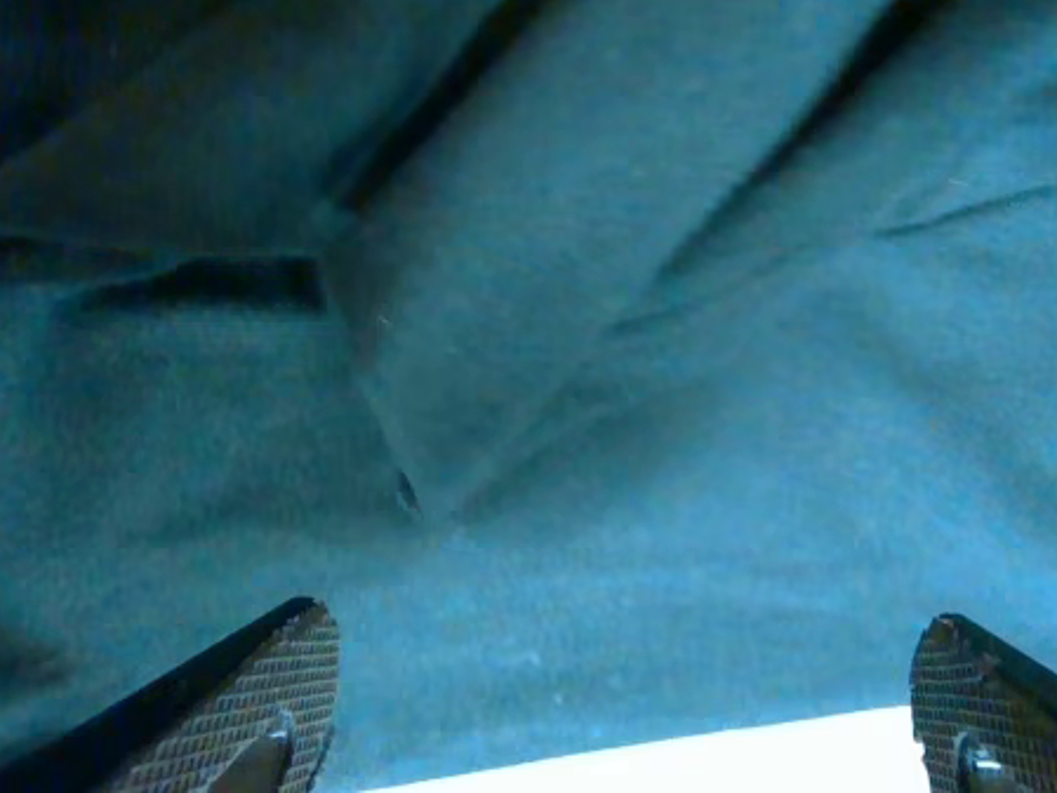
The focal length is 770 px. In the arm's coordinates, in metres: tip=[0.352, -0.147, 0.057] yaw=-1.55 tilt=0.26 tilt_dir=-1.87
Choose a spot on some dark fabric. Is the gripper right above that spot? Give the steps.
Dark fabric: at (653, 311)
Where the gripper would land: (554, 399)
Error right in the image ≈ 0.018 m
Error up in the image ≈ 0.018 m
Image right, in the arm's axes = (cos(yaw), sin(yaw)) = (cos(-1.55), sin(-1.55)) = (0.021, -1.000)
Image up, in the arm's axes = (-sin(yaw), cos(yaw)) = (1.000, 0.021)
Move = error right * image right + error up * image up = 0.018 * (0.021, -1.000) + 0.018 * (1.000, 0.021) = (0.018, -0.018) m
Goal = tip + move = (0.352, -0.147) + (0.018, -0.018) = (0.370, -0.165) m
Distance to move = sqrt(0.018^2 + (-0.018)^2) = 0.025 m
Lined up (within 0.02 m)? 0.025 >= 0.02, so no
